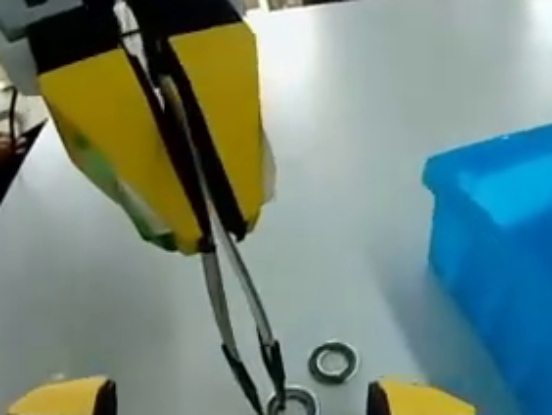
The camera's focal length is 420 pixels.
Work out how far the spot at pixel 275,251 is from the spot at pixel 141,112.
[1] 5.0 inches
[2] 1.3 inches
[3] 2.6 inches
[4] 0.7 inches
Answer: [1] 5.0 inches
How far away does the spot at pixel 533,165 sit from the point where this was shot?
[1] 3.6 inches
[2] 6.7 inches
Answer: [2] 6.7 inches
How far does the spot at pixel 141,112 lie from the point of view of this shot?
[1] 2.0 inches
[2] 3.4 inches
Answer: [2] 3.4 inches
